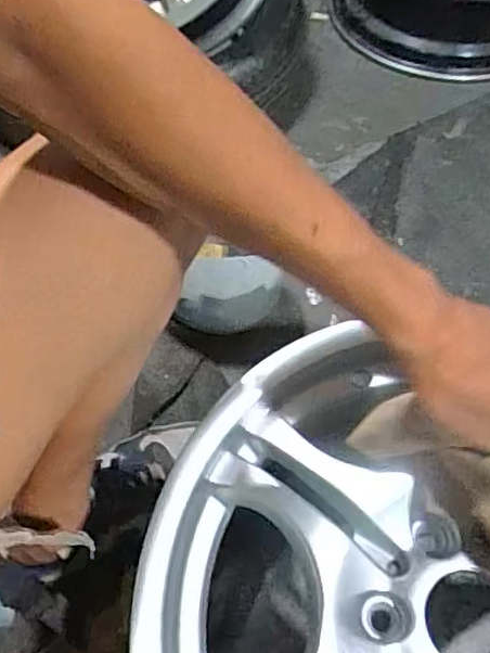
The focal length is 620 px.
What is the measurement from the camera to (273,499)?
477 mm

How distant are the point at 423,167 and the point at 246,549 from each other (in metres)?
0.621

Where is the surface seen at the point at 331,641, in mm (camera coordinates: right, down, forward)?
(59, 215, 432)

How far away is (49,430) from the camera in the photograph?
40.3 centimetres

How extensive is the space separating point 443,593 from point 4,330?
0.506 meters

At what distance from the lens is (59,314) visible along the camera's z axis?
14.17 inches

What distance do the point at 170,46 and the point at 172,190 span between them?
6.5 centimetres

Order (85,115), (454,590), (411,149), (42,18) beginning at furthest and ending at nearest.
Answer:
(411,149)
(454,590)
(85,115)
(42,18)

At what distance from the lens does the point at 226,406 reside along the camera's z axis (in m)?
0.509

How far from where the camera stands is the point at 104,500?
61.3 cm

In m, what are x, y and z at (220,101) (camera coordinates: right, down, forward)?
(-0.011, -0.100, 0.269)

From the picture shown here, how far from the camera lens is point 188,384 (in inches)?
29.53

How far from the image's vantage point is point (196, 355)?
0.768 meters

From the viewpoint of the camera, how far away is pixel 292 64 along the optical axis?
1018 millimetres

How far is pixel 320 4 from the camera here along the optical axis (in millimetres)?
1360

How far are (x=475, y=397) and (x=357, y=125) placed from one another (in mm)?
775

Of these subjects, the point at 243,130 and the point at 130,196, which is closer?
the point at 243,130

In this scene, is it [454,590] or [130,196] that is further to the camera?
[454,590]

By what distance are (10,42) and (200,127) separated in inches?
3.32

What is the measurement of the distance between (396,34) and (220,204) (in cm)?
90.2

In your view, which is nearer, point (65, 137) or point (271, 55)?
point (65, 137)

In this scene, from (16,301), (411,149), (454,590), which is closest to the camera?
(16,301)

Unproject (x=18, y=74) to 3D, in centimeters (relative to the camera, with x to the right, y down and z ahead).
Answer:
(-9.6, -10.7, 25.5)
